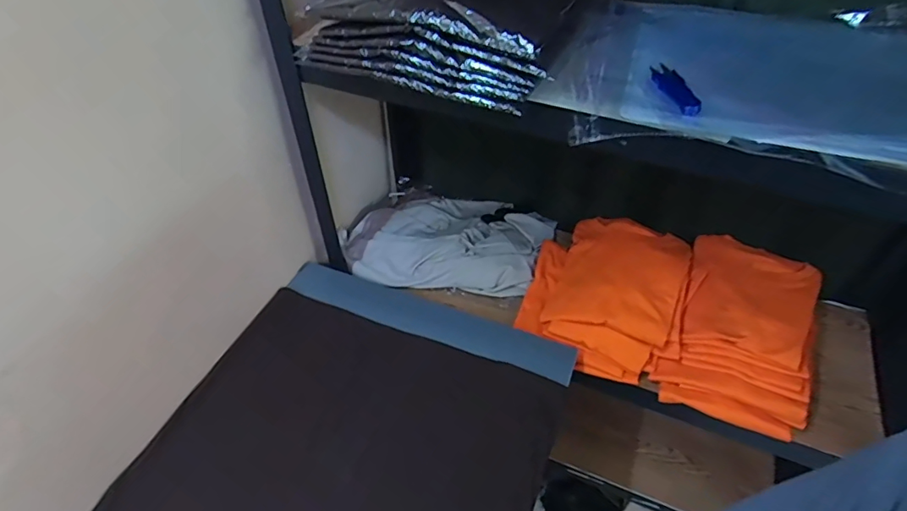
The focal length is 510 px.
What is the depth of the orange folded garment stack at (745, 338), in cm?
80.8
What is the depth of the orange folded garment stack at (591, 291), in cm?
88.4
